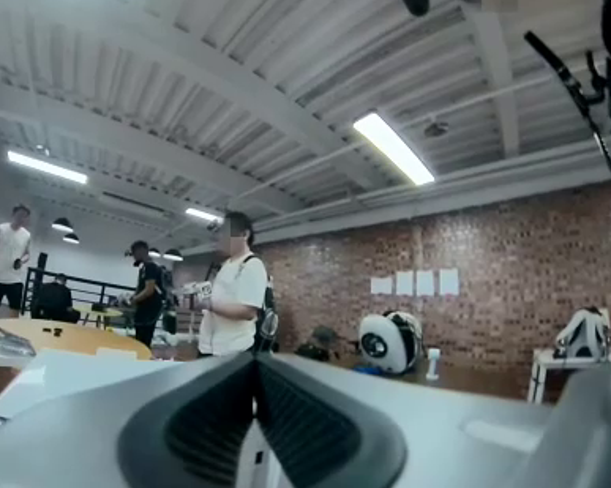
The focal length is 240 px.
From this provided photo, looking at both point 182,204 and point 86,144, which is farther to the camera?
point 182,204

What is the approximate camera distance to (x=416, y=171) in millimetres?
2060

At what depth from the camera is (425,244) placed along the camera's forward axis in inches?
116.15

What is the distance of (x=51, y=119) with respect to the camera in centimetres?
144.7

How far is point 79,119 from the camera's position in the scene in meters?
1.688

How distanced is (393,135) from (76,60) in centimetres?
276.7

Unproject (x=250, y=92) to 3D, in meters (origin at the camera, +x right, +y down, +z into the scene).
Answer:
(-0.383, -1.190, 1.640)

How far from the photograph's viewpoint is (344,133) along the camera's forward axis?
249.2 centimetres

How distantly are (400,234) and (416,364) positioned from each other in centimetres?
188.5

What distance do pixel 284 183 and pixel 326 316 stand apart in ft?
7.037

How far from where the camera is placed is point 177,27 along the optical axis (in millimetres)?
1191

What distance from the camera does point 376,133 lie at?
5.330ft

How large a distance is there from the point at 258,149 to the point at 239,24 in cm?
158.6

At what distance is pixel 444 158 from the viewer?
9.091 feet

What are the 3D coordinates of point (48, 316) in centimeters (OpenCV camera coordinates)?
(-308.5, 95.9, 181.0)

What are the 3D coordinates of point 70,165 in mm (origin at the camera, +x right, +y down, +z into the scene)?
(-3884, -1376, 2682)

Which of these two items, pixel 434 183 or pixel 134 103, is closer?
pixel 134 103

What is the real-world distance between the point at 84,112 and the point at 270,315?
2934 mm

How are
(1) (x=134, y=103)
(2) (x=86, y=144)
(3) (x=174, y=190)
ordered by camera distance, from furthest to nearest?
(3) (x=174, y=190) > (2) (x=86, y=144) > (1) (x=134, y=103)

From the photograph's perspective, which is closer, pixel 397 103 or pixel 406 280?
pixel 397 103

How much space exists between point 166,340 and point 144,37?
13.623ft

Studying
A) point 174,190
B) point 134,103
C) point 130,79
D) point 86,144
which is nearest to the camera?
point 130,79

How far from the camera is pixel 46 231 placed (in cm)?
283.5
